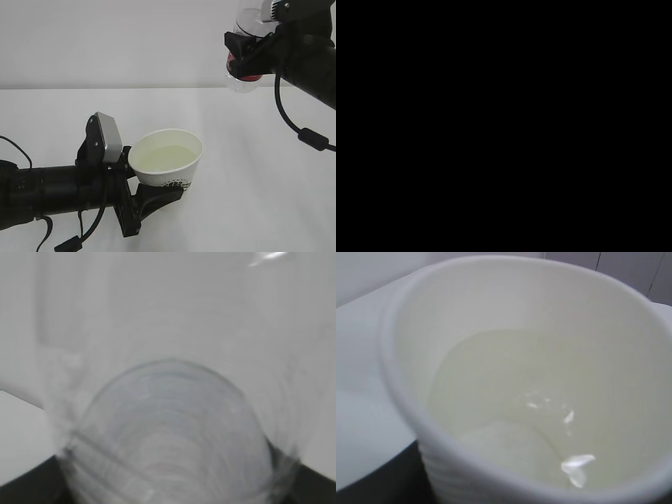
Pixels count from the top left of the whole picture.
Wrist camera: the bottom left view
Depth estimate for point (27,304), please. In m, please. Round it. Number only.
0.44
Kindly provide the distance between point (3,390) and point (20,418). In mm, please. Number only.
95
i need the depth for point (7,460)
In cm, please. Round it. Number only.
41
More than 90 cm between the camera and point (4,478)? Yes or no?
no
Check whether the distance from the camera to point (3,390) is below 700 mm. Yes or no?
yes
